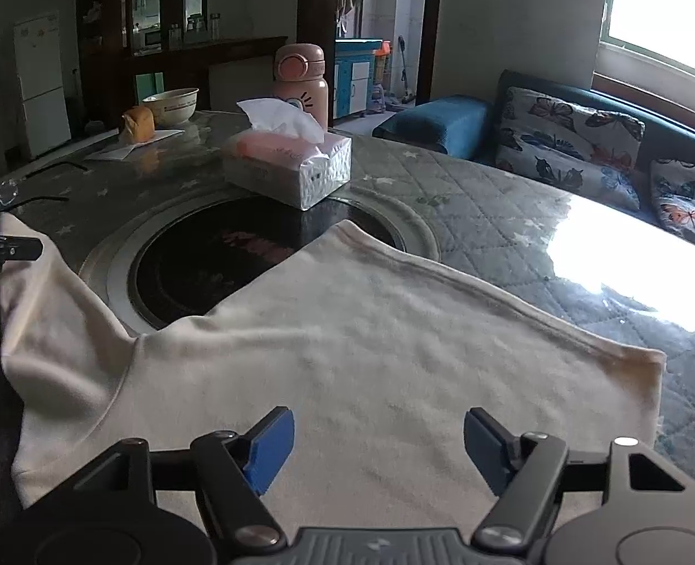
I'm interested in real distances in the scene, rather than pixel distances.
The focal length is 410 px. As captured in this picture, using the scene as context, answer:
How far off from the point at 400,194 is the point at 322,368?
268mm

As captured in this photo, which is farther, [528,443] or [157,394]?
[157,394]

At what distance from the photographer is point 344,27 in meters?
3.308

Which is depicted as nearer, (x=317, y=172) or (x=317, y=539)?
(x=317, y=539)

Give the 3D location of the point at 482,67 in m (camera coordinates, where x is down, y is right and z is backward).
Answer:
(-1.044, 0.619, -1.726)

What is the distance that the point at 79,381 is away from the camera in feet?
0.682

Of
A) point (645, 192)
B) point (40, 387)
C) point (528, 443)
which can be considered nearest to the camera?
point (528, 443)

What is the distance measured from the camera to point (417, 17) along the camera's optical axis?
356.1 centimetres

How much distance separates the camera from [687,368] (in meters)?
0.232

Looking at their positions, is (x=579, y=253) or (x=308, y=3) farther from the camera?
(x=308, y=3)

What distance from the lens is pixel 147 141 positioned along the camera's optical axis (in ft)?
2.120

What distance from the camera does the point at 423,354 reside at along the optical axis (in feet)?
0.797

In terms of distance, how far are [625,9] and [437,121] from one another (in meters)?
1.805

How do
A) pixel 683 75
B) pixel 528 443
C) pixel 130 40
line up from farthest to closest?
pixel 130 40, pixel 683 75, pixel 528 443

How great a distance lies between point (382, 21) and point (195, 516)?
445.1 cm

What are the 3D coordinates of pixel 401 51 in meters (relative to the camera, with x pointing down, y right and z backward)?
(-2.344, 0.494, -3.720)

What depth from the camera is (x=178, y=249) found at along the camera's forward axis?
0.358 metres

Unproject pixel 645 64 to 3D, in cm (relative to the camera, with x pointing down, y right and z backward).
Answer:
(-128.0, 161.9, -164.6)

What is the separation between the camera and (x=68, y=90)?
3.329 m

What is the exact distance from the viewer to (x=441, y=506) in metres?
0.163

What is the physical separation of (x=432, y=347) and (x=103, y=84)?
15.035 feet

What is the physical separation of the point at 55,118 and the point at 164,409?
4370 mm

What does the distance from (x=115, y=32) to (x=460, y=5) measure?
343.7cm
